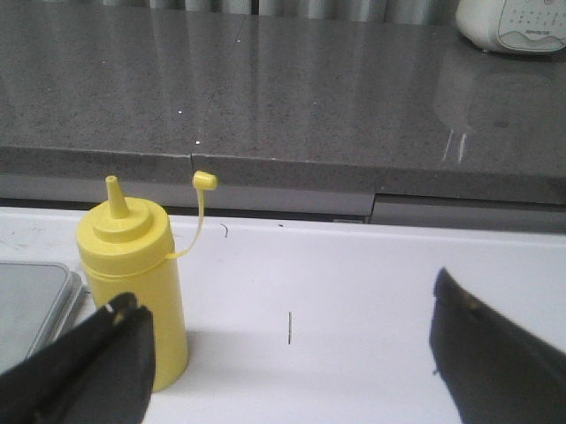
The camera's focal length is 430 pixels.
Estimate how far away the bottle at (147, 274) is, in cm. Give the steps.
True size ≈ 6.2 cm
Endpoints: (96, 305), (176, 258)
Apparent size = √((176 - 96)² + (305 - 258)²) = 93 px
Distance = focal length × true size / apparent size = 430 × 6.2 / 93 = 28.7 cm
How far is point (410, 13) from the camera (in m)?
1.018
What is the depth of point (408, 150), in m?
0.533
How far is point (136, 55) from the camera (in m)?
0.748
